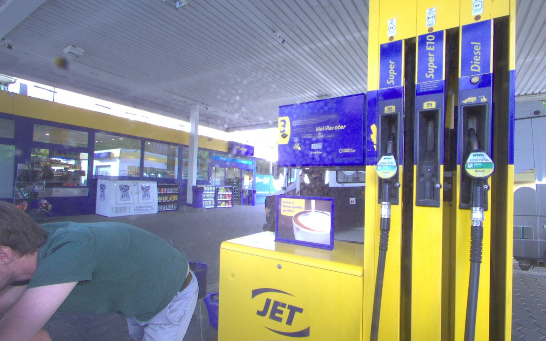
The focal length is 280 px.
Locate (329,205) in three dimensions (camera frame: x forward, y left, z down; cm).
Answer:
(588, -118, 61)

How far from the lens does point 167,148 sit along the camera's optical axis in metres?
14.4

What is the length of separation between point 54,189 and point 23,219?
70.1 inches

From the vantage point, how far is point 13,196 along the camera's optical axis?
8031 mm

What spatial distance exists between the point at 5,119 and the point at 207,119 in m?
8.67

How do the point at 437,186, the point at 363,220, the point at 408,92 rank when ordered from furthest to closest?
the point at 363,220 → the point at 408,92 → the point at 437,186

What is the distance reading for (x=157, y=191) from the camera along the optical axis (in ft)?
36.0

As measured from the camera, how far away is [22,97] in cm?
807

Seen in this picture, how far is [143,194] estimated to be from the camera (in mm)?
10346

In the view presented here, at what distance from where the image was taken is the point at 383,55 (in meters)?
1.16

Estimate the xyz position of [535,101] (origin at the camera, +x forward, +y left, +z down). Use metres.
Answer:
(1.11, -1.04, -0.28)

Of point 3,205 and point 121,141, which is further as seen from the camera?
point 121,141

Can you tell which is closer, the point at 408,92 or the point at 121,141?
the point at 408,92

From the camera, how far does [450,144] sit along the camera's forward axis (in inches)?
48.5

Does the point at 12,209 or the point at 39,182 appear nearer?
the point at 12,209

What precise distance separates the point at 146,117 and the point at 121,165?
1580 inches

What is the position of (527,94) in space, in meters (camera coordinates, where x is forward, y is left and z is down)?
(1.25, -1.13, -0.35)

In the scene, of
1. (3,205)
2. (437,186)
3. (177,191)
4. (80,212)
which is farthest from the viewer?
(177,191)

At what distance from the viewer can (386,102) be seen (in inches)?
46.0

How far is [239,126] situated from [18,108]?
34.2 ft

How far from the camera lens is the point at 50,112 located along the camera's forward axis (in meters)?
8.66

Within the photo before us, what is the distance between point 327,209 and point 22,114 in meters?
9.02

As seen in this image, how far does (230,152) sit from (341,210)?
10.9m
